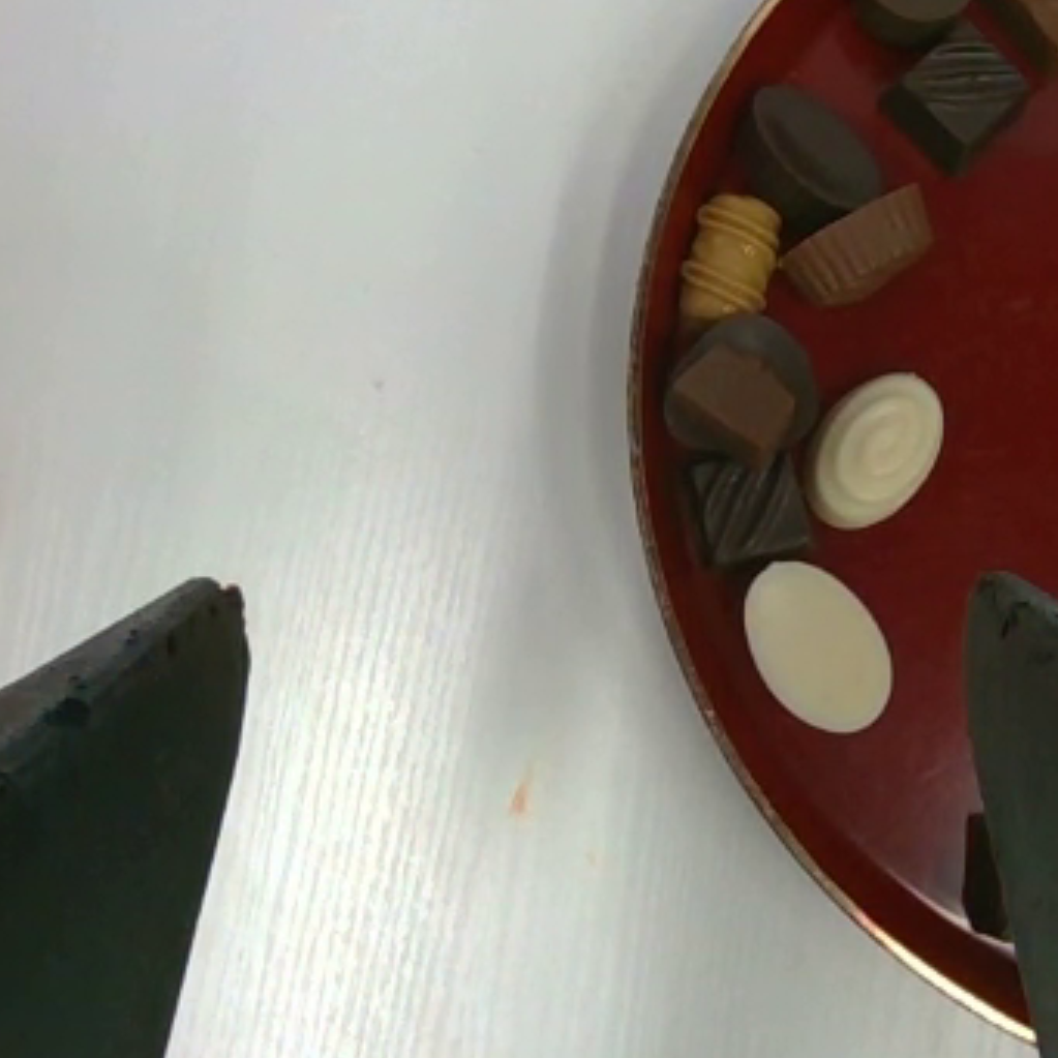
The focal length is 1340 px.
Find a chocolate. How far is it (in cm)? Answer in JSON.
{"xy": [957, 97], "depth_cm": 31.1}
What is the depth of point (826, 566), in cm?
31.2
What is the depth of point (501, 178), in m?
0.33
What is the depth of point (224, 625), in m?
0.14
